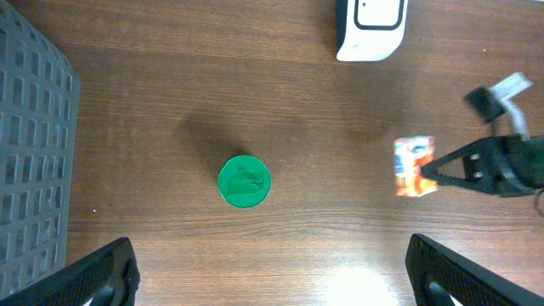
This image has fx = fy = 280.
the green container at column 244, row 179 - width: 6.4 cm.
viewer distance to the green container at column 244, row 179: 34.0 cm.
